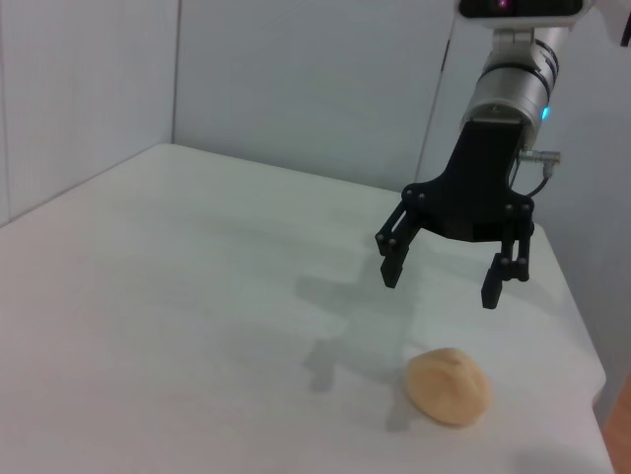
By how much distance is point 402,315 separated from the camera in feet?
1.863

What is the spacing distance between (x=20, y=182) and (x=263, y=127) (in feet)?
1.304

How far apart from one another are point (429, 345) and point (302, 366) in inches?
4.98

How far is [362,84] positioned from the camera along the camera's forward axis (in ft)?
2.846

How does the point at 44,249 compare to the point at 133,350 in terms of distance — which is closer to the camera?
the point at 133,350

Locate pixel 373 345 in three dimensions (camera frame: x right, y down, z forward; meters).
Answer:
(0.055, 0.090, 0.514)

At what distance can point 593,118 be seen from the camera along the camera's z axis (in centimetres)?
81.9

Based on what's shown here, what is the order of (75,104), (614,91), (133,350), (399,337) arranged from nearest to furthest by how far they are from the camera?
(133,350), (399,337), (75,104), (614,91)

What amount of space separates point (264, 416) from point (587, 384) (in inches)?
11.25

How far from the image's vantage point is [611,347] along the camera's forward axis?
929mm

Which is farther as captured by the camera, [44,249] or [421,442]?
[44,249]

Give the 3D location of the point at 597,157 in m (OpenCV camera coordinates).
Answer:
(0.398, -0.113, 0.835)

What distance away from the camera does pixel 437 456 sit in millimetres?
406

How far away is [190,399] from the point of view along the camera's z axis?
1.361 feet

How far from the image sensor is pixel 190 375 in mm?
438

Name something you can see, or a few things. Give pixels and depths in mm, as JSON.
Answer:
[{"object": "pastry", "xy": [449, 386], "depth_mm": 431}]

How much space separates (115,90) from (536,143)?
567mm

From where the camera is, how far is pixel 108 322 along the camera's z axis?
1.575 ft
